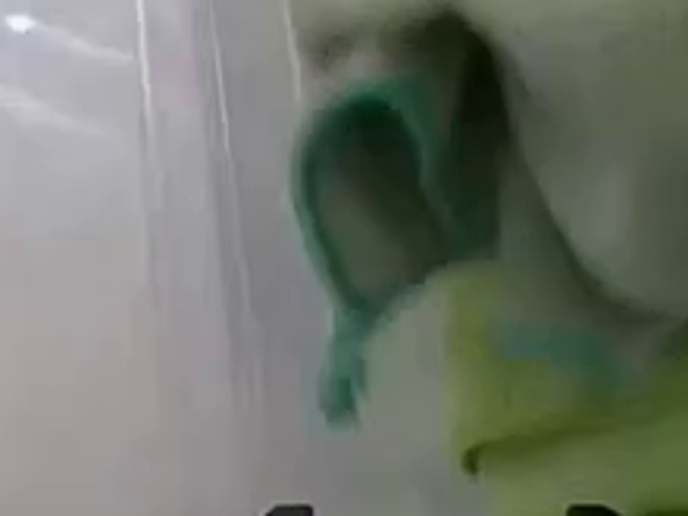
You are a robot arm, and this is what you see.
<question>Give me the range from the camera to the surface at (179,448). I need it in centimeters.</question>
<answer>Approximately 30.0cm</answer>
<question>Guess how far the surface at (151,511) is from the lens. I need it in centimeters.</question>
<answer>Approximately 29.4cm</answer>
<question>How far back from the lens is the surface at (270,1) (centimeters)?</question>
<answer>Approximately 35.5cm</answer>
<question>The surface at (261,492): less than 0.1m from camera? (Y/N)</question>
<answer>N</answer>
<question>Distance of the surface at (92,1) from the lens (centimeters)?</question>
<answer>Approximately 37.6cm</answer>
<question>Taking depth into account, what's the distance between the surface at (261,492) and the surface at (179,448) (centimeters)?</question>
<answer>Approximately 3.0cm</answer>
